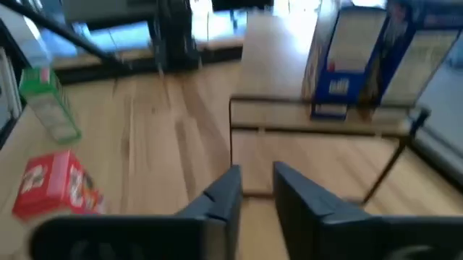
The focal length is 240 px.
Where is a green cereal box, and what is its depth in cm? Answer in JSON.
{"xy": [40, 89], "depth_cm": 37.4}
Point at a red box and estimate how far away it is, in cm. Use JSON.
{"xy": [56, 192], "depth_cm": 22.7}
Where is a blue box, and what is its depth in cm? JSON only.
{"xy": [351, 24], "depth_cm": 20.2}
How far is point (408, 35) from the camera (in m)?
0.200
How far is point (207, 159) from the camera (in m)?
0.418
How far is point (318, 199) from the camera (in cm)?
6.9
